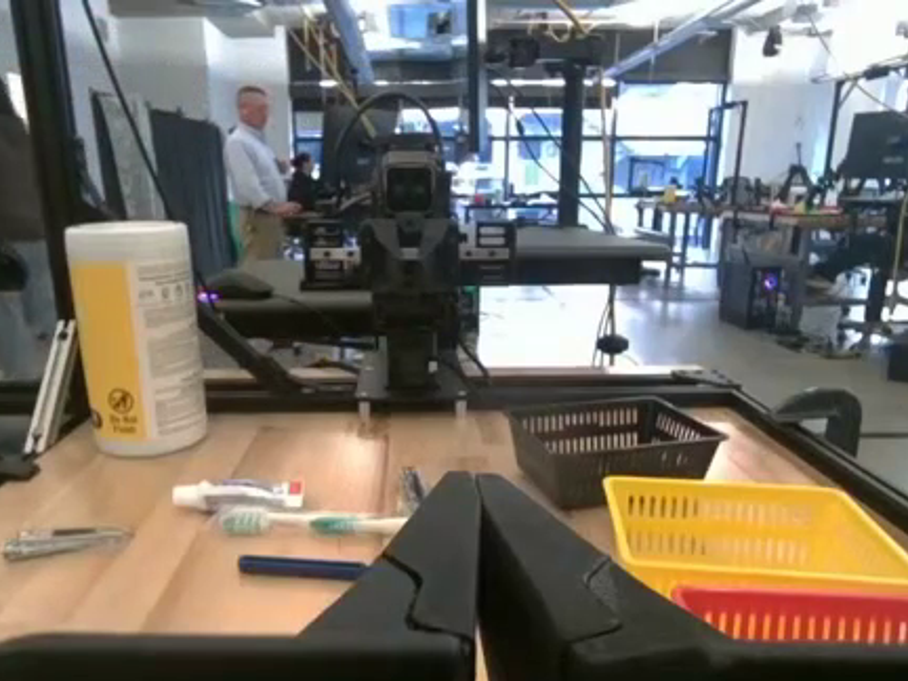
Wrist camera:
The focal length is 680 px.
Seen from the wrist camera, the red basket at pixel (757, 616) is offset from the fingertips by 155 millimetres to the right.
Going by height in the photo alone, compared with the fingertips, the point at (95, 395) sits higher.
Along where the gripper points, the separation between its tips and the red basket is 175 millimetres.
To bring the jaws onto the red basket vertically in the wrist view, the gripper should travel 167 millimetres down.
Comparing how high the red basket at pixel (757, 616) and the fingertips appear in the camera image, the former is lower.
